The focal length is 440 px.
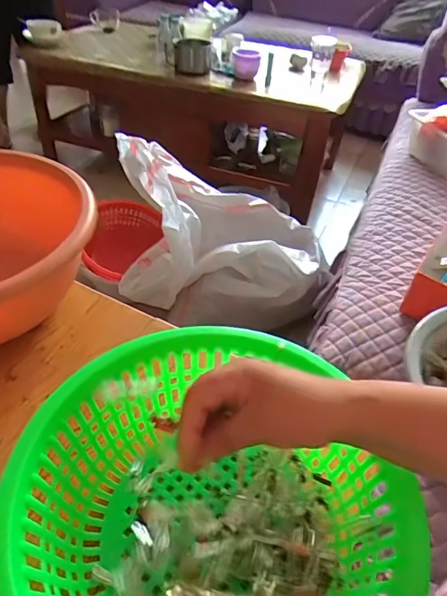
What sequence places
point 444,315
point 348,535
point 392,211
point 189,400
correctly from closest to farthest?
point 189,400
point 348,535
point 444,315
point 392,211

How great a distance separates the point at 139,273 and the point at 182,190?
0.265 metres

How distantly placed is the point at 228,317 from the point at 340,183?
1206mm

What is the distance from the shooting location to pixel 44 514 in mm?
362

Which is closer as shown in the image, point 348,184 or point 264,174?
point 264,174

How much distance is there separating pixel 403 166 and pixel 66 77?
132.3 centimetres

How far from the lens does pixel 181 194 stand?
1228mm

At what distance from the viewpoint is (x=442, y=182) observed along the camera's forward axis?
1.192 metres

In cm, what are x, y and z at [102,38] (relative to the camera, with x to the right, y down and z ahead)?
(-53.5, -115.1, 193.2)

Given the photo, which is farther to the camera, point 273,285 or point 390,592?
point 273,285

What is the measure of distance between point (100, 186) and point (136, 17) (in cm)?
95.9

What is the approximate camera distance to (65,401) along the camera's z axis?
395 mm

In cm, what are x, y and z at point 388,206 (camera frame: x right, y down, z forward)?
(42.2, -23.4, 111.8)

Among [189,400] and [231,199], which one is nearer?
[189,400]

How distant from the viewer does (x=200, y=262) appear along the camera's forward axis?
1193 mm

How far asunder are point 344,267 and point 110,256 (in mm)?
894

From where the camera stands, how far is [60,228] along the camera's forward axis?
2.238 ft

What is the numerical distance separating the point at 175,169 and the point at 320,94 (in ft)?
2.644

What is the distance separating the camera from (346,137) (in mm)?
2486

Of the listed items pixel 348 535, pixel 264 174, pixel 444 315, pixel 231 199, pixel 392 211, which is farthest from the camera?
pixel 264 174

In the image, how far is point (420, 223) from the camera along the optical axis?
1.026 meters

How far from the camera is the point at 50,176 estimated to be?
65.6cm

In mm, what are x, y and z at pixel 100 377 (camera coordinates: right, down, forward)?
(-119, 77, 421)
